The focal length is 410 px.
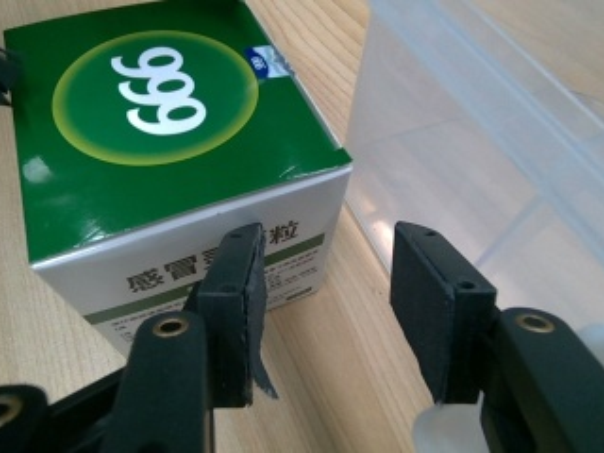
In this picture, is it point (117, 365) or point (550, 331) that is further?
point (117, 365)

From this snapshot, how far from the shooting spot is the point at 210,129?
10.5 centimetres

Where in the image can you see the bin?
(536, 142)

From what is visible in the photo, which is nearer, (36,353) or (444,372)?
(444,372)

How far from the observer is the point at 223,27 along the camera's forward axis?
0.13 metres

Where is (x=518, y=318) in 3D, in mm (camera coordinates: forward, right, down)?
(67, 35, 15)

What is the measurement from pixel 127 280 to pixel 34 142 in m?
0.05

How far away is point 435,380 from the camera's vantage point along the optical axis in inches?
3.10

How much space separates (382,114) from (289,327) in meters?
0.09

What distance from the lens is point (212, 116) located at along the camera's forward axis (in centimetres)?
10.8

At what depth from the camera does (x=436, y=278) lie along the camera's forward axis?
75 mm

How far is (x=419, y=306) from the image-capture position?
0.08 m

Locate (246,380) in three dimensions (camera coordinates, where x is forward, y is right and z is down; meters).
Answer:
(0.071, -0.010, 0.027)

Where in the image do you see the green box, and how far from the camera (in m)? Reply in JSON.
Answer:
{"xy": [170, 170], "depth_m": 0.097}

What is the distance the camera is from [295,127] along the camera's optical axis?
3.81 inches

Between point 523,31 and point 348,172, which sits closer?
point 348,172

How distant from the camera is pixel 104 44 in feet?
0.39

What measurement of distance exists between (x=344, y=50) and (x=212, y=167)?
0.613 feet
